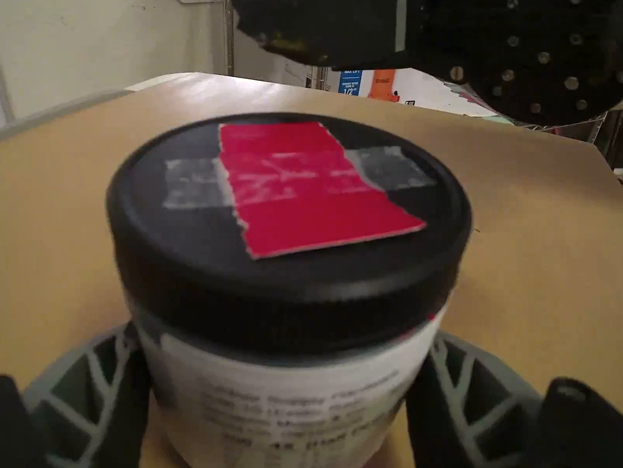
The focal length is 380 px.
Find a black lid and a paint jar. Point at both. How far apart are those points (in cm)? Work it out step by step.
Black lid: pixel (329, 300), depth ≈ 5.5 cm
Paint jar: pixel (283, 361), depth ≈ 6.2 cm
Gap across the image ≈ 1.4 cm
Depth gap = 6.2 - 5.5 = 0.7 cm
Distance = √(gap across the image² + depth gap²) = √(1.4² + 0.7²) = 1.6 cm
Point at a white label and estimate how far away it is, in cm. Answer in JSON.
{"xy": [266, 431], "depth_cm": 7.1}
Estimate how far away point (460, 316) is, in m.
0.154
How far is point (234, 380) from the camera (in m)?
0.064
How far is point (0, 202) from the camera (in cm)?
20.1
